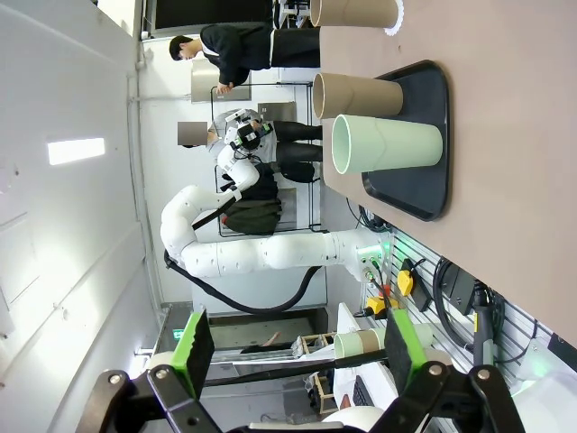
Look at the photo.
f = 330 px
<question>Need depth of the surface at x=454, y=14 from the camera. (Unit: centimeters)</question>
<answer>36.1 cm</answer>
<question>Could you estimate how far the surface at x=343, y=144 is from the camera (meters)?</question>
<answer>0.497 m</answer>
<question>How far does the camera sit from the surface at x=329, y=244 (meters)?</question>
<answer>1.028 m</answer>
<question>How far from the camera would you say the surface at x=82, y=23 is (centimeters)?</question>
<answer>248.4 cm</answer>
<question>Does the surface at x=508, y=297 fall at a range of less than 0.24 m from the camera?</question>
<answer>nope</answer>
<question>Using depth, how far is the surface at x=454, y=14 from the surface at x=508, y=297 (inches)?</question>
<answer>15.5 in</answer>
